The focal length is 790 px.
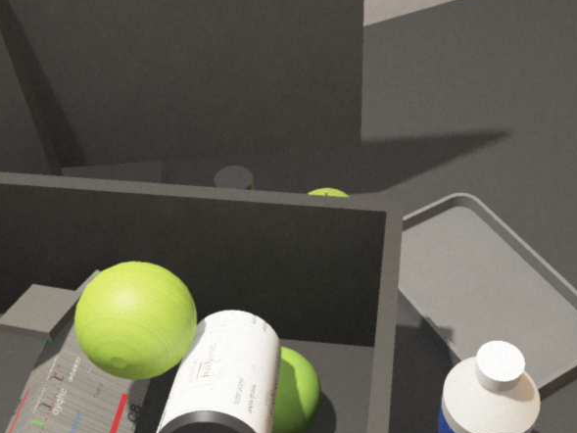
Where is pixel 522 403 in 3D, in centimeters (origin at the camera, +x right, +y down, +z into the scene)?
(15.2, 12.1, 50.9)

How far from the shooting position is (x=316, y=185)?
0.821 meters

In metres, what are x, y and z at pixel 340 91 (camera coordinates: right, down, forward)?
(0.046, -0.111, 0.702)

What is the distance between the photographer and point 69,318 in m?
0.585

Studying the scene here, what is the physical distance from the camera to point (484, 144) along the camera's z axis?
853 mm

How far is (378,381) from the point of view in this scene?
45.9cm

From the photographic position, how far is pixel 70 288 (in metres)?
0.677

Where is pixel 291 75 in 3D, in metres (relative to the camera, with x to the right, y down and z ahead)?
(0.003, -0.122, 0.687)

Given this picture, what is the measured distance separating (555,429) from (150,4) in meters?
0.463

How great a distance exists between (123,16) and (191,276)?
0.214 meters

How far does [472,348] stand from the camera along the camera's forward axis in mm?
669

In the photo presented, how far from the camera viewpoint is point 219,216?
1.914 ft

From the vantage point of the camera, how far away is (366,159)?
845mm

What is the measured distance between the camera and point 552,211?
2.557 feet
